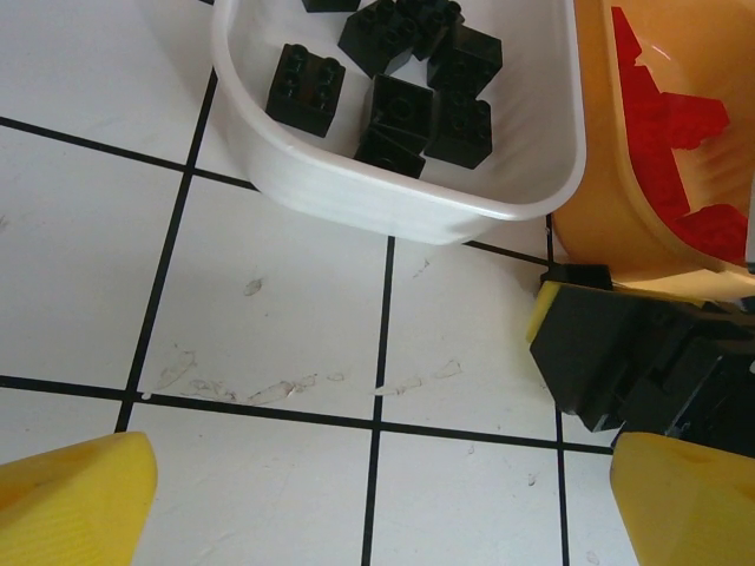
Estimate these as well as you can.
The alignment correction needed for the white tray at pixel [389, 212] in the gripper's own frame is 0.4 centimeters right and 1.3 centimeters up.
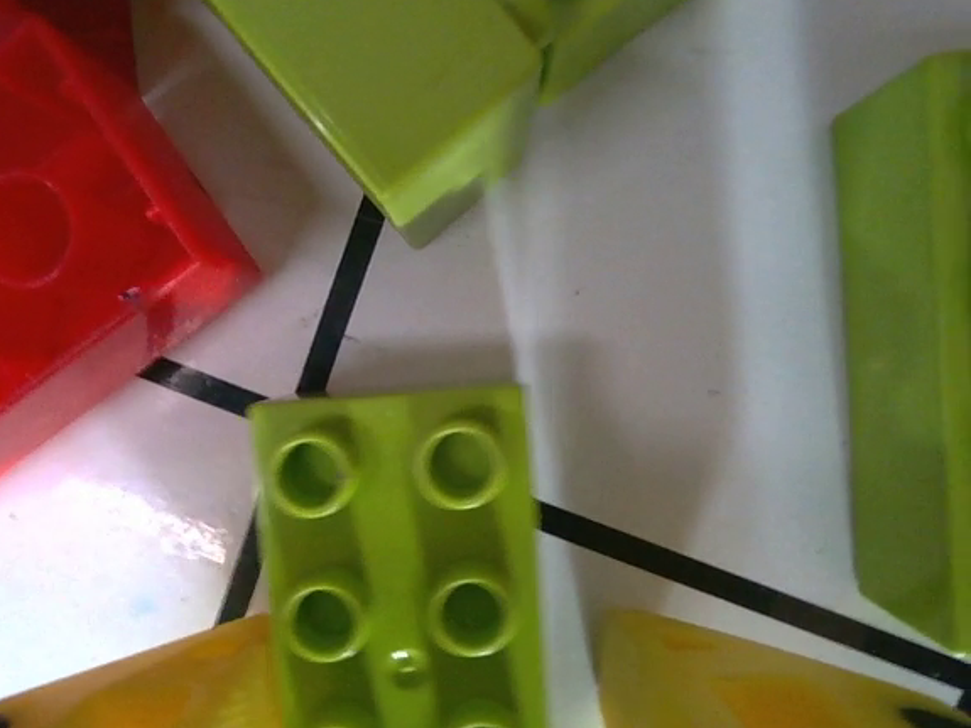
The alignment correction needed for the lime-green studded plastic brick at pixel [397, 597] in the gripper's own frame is 0.6 centimeters left and 1.7 centimeters up.
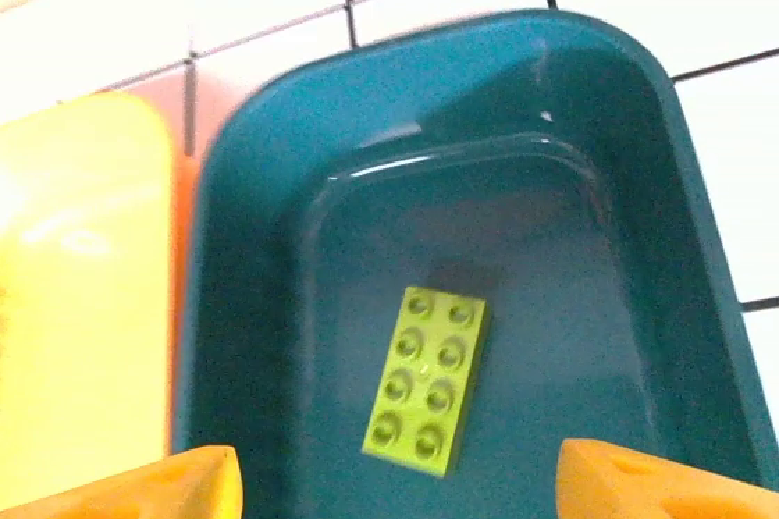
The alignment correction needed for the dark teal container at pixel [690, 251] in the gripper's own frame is 8.5 centimeters right and 0.8 centimeters up.
